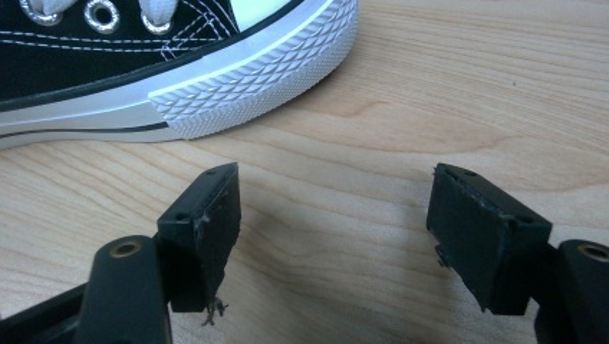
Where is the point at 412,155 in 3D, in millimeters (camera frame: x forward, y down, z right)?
(122, -6, 43)

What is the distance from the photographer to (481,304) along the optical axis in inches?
2.68

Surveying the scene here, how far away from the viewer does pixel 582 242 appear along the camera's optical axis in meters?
0.061

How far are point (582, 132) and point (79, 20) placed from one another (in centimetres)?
18.7

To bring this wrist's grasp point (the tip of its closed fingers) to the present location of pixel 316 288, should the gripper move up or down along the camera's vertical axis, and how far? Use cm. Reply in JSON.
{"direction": "down", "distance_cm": 3.1}

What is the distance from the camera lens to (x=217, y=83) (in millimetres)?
108

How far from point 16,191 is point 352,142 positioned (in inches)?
5.46

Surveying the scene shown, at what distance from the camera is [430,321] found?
0.302 ft

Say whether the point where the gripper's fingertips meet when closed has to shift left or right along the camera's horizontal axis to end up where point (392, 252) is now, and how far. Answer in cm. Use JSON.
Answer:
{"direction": "right", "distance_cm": 2.1}

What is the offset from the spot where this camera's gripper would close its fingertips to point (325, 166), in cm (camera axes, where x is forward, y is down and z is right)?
(1.0, -0.8, 0.0)

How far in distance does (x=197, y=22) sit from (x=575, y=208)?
144 millimetres

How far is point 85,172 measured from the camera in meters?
0.129

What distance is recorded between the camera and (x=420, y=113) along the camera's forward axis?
0.132 m

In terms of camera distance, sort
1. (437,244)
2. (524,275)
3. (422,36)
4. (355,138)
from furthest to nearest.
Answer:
(422,36) > (355,138) > (437,244) > (524,275)

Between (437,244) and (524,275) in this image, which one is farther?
(437,244)

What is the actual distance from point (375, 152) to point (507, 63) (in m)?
0.081

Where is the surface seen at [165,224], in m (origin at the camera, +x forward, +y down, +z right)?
(0.065, 0.011, -0.029)

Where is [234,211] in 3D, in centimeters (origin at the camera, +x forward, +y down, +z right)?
(9.1, 1.2, -2.0)

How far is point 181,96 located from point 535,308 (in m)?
0.124

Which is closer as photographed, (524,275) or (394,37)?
(524,275)

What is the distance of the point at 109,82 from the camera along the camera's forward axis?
107 millimetres

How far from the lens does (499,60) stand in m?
0.145

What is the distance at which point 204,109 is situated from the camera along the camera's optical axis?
0.114m

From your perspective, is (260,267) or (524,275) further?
(260,267)

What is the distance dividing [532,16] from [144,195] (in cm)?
20.4

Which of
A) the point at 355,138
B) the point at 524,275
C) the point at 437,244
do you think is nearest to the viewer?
the point at 524,275

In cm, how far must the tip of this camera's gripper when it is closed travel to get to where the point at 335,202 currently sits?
0.6
